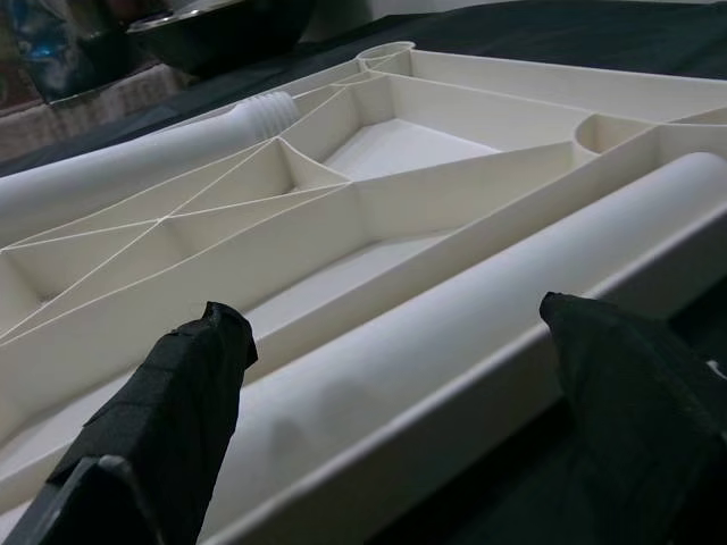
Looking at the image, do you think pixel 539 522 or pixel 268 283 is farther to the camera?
pixel 268 283

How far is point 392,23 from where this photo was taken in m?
0.668

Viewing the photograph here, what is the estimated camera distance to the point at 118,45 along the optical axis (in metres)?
0.890

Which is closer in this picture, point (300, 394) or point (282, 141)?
point (300, 394)

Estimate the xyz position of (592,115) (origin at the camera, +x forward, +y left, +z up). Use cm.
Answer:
(19.7, -9.5, 6.6)

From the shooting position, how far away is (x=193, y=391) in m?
0.075

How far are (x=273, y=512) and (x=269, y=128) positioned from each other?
0.254 m

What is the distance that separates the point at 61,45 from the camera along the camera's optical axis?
83.4cm

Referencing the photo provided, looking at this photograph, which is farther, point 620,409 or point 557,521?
point 557,521

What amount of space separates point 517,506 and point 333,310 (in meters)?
0.070

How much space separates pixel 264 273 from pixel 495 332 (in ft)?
0.361

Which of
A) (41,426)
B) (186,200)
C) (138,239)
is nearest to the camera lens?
(41,426)

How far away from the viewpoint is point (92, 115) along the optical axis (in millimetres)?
880

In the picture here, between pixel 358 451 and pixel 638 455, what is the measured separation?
0.181 feet

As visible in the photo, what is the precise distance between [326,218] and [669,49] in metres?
0.287

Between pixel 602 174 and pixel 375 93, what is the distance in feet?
0.717

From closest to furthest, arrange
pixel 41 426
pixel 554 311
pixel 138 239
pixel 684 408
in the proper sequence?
pixel 684 408
pixel 554 311
pixel 41 426
pixel 138 239

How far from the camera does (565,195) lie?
0.160 metres

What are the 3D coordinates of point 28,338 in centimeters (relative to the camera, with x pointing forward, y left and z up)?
(17.0, 12.3, -2.4)

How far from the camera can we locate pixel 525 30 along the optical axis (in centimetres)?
44.2

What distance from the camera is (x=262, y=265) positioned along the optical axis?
19.6 centimetres

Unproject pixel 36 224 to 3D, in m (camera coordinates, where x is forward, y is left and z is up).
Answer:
(0.255, 0.181, 0.026)

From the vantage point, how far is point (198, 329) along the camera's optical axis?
0.282ft
